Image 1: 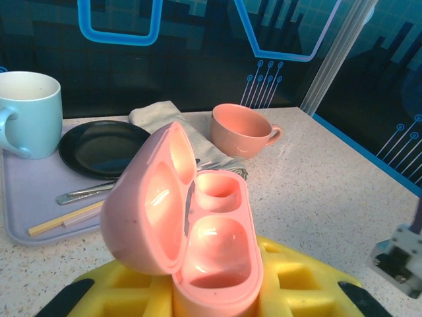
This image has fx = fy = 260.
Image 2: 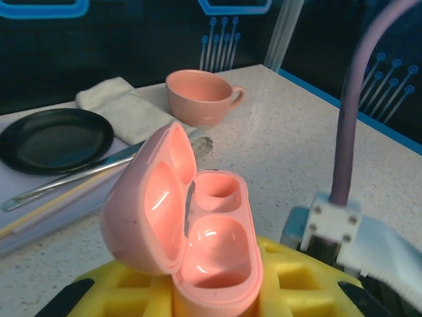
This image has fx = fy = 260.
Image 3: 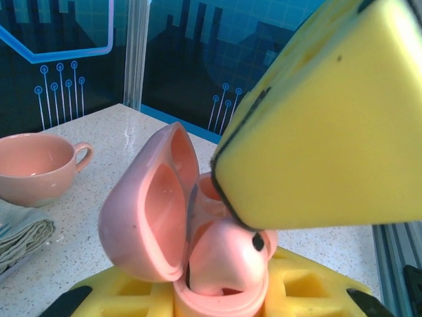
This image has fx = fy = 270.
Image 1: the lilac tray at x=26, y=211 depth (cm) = 30.8
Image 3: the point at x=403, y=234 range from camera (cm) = 54.0
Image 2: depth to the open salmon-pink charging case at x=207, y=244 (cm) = 7.1
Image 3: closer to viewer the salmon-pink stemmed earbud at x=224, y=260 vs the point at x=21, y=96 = salmon-pink stemmed earbud at x=224, y=260
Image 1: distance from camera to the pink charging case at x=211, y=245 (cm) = 7.0
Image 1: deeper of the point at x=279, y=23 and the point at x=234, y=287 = point at x=279, y=23
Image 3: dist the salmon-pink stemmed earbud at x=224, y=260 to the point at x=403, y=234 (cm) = 64.0
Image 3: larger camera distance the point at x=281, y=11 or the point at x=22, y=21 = point at x=281, y=11
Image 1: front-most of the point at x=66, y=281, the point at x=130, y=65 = point at x=66, y=281
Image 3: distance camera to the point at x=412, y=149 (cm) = 3.6
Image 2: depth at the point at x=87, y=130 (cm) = 40.1
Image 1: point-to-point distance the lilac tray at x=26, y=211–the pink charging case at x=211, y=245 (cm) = 32.9
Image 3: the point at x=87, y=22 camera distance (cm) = 58.3
